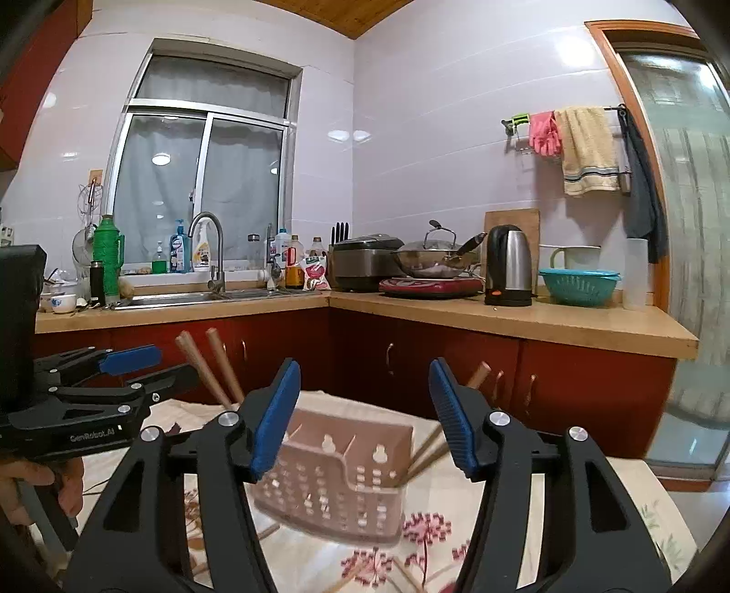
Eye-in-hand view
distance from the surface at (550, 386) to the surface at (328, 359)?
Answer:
approx. 82.0 centimeters
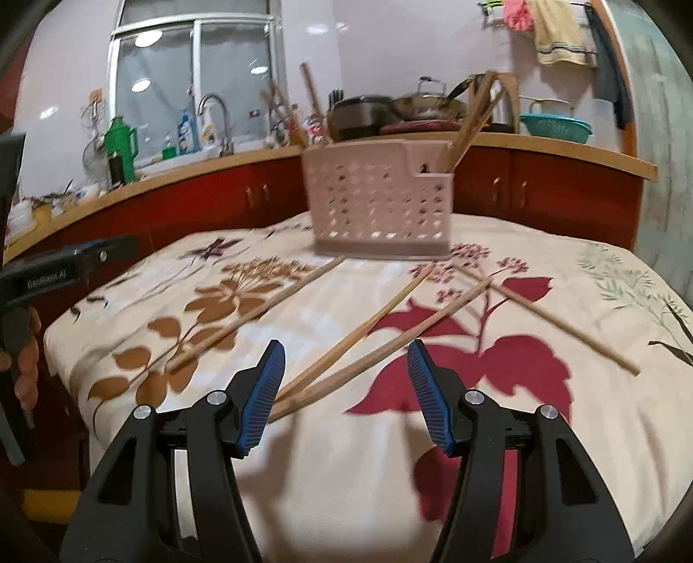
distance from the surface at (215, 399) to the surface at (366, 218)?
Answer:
approx. 27.7 centimeters
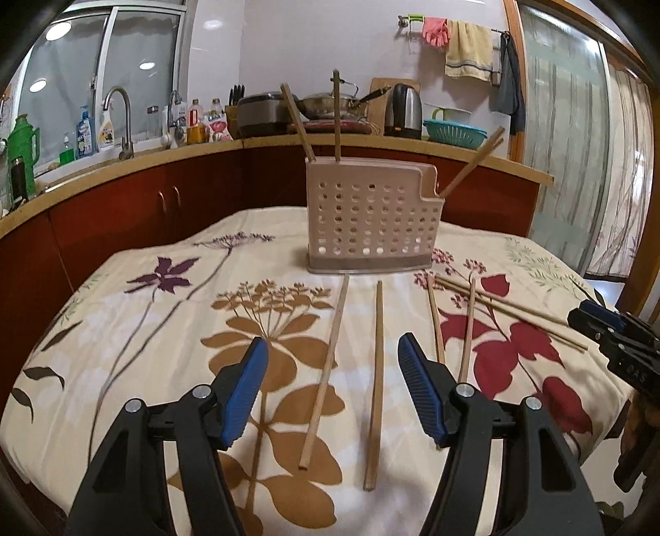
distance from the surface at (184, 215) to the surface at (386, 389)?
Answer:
approx. 82.4 centimeters
